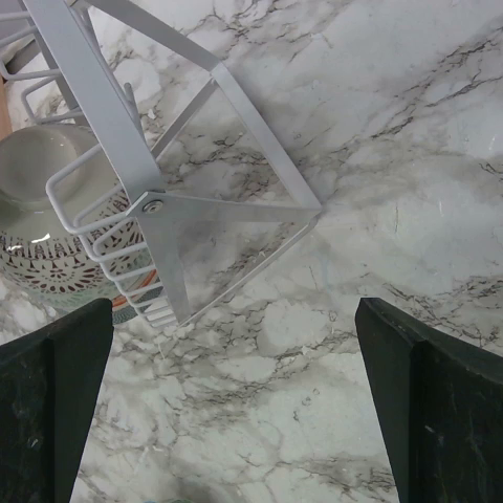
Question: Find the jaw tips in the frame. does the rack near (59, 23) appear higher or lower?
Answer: The rack near (59, 23) is higher in the frame.

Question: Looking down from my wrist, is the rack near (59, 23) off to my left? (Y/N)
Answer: Y.

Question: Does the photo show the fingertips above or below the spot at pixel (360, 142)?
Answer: The fingertips appear below the spot at pixel (360, 142) in the photo.

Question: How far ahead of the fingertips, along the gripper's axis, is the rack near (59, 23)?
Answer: It's 8.7 cm.

